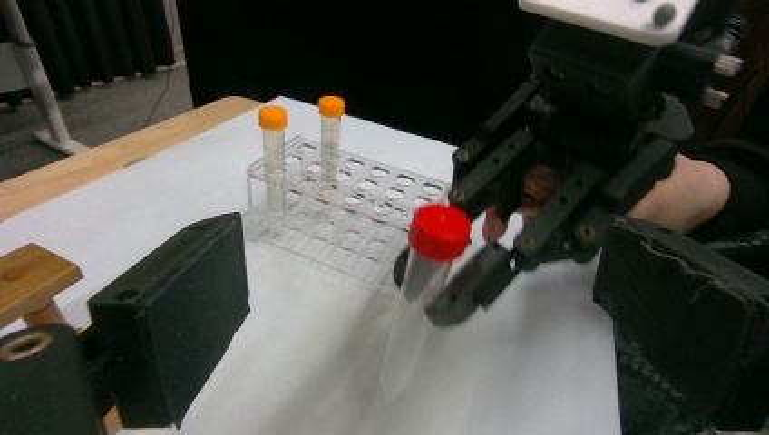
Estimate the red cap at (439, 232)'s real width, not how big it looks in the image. Around 2.0 centimeters
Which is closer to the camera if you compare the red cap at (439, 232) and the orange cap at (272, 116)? The red cap
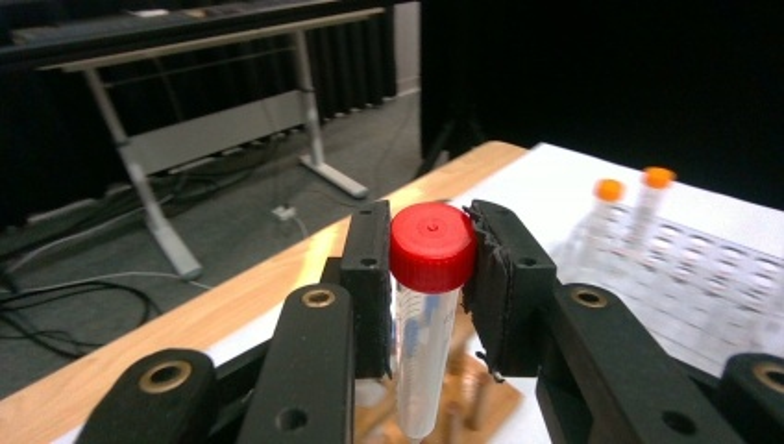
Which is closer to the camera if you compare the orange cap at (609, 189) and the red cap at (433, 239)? The red cap
